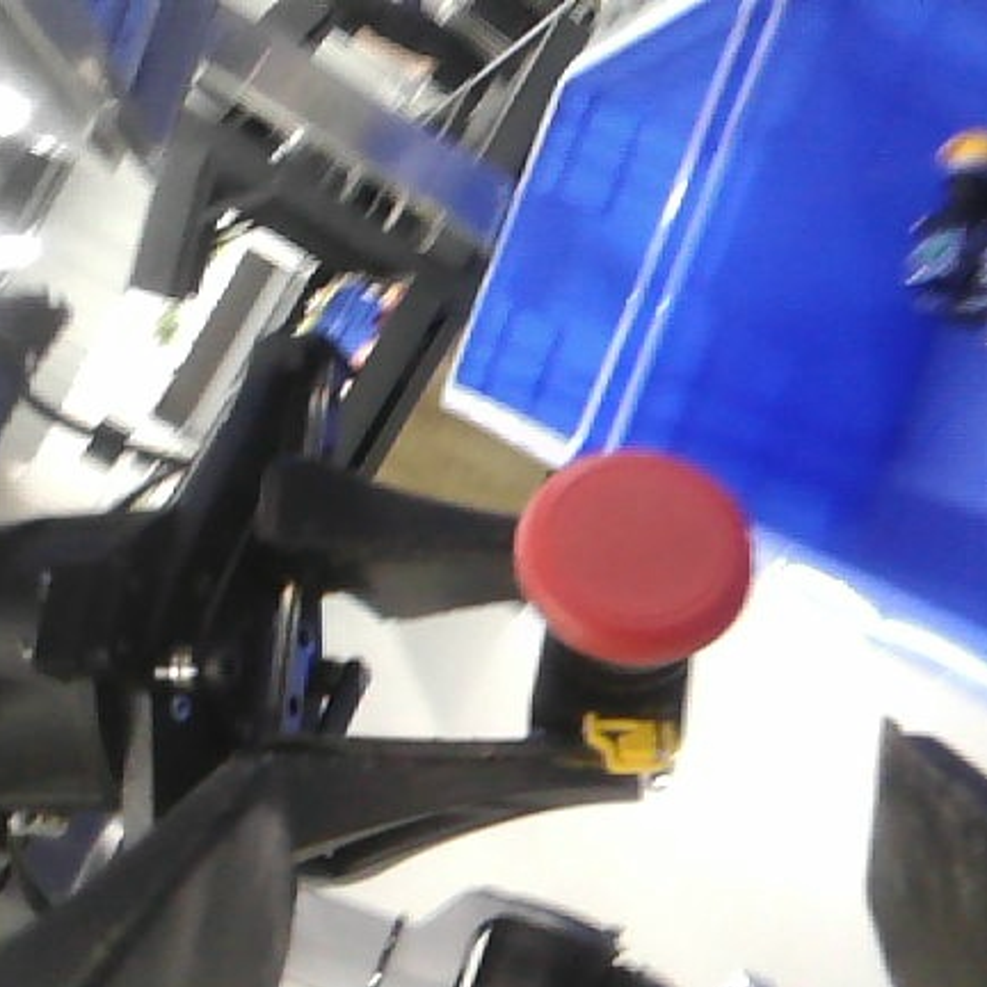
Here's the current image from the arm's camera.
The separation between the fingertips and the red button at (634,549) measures seven centimetres.
